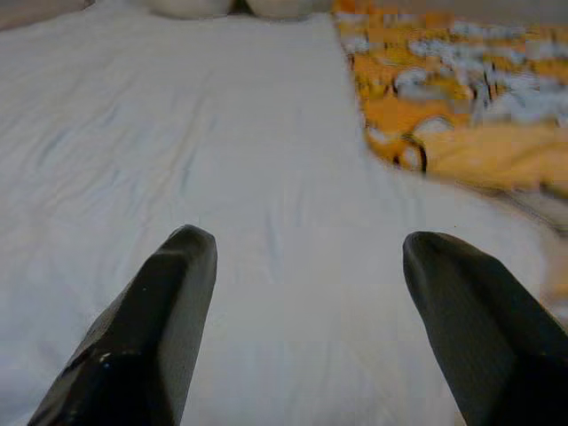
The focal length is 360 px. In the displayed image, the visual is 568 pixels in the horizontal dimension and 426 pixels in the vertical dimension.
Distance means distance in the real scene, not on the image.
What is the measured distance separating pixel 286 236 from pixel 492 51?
31.71 inches

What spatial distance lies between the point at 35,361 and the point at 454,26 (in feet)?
4.144

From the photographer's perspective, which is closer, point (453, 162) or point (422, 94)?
point (453, 162)

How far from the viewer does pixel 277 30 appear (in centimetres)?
97.1

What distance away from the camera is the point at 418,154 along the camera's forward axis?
1.398 feet

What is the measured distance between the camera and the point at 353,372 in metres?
0.255

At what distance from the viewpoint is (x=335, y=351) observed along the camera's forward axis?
261 millimetres

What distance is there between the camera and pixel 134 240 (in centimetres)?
32.3

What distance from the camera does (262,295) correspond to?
0.285 m

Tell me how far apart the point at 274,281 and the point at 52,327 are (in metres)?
0.166

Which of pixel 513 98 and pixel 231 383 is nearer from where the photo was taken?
pixel 231 383

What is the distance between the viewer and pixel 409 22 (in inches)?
43.23

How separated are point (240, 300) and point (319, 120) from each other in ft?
1.083

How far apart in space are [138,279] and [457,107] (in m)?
0.578

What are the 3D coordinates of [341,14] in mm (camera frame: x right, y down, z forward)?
(188, -635, 1178)

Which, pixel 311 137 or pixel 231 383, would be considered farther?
pixel 311 137

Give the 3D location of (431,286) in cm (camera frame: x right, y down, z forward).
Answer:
(3.7, 1.9, 8.9)

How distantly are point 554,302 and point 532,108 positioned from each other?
40.3 centimetres

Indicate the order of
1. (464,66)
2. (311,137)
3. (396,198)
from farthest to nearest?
(464,66) → (311,137) → (396,198)

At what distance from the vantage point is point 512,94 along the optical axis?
603 mm

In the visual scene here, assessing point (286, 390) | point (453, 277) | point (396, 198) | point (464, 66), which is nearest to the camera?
point (453, 277)

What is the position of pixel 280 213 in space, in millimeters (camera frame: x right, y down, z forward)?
(-4, 4, 360)

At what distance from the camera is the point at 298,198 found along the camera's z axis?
1.242ft
